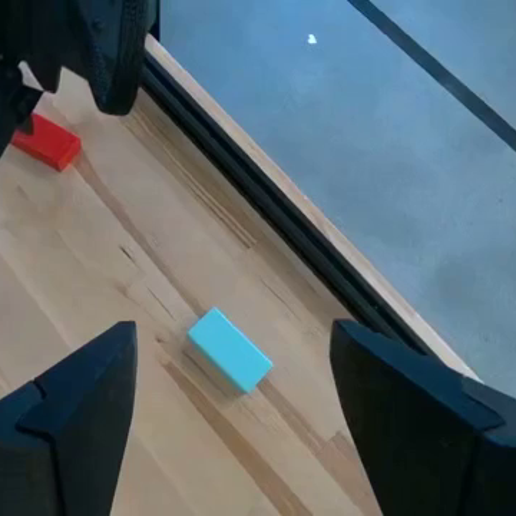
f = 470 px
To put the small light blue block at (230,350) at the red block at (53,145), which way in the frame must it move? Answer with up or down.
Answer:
up
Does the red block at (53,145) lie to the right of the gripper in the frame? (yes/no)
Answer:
No.
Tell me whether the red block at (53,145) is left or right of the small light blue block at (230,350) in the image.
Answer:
left
